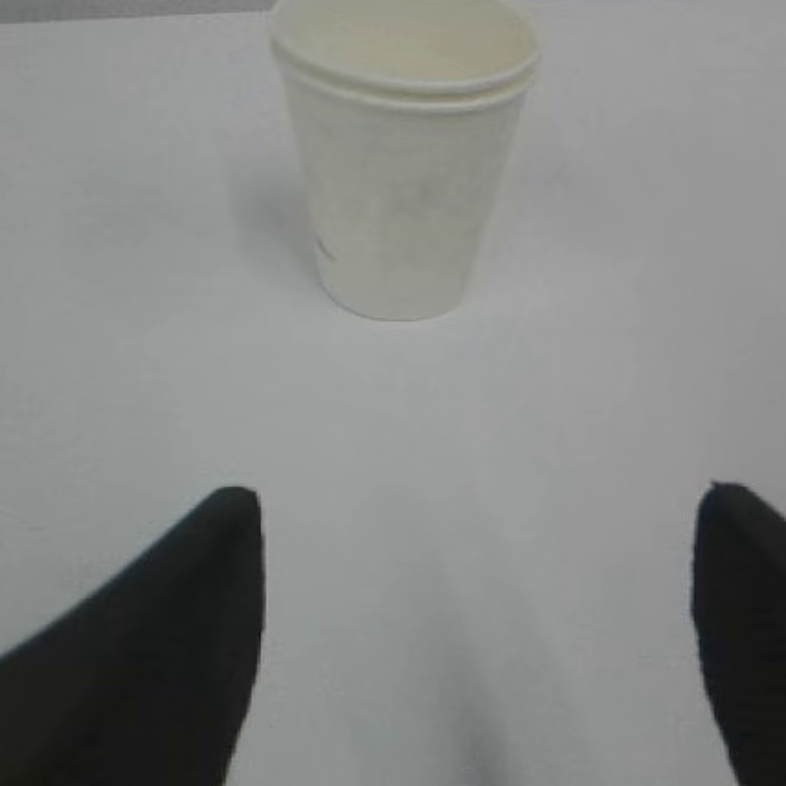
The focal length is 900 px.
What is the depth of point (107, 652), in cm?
8.0
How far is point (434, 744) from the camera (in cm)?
19.2
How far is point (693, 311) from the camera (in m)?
0.309
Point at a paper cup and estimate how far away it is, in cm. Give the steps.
Position in the image: (403, 145)
Edge pixels: (296, 147), (509, 147)
Apparent size = 509 - 296 = 213 px
Physical size ≈ 6.2 cm
Depth = focal length * physical size / apparent size = 900 * 6.2 / 213 = 26.2 cm
